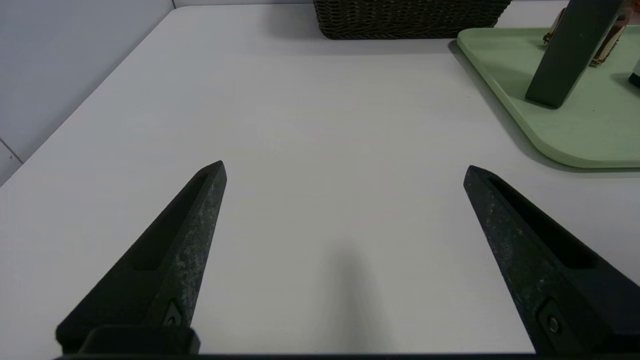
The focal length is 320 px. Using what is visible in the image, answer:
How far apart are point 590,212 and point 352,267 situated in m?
0.172

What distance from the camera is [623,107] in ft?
1.007

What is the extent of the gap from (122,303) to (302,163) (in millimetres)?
201

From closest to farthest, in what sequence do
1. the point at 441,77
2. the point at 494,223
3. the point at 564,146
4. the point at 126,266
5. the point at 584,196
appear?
the point at 126,266, the point at 494,223, the point at 584,196, the point at 564,146, the point at 441,77

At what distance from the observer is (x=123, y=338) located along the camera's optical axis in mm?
58

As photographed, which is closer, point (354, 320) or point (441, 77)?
point (354, 320)

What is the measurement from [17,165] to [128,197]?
11.8cm

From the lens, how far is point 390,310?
0.574 feet

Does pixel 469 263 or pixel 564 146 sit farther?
pixel 564 146

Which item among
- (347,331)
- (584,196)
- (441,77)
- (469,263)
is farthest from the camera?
(441,77)

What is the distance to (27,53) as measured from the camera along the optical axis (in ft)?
0.924

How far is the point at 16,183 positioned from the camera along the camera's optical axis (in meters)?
0.251

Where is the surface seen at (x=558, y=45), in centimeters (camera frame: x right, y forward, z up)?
(20.6, 27.5, 11.8)

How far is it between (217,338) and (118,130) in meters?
0.230

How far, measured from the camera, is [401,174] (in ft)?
0.819

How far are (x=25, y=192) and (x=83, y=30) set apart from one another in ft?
0.668

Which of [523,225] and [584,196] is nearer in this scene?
[523,225]

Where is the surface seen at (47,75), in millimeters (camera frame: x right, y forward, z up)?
(-257, 301, 101)

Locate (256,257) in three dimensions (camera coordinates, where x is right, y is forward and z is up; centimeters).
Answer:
(-3.9, 20.0, -4.7)

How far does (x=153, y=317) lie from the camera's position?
6.6cm

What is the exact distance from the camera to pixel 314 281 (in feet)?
0.616

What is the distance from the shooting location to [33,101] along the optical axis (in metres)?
0.286

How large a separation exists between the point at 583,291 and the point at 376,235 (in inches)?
5.62
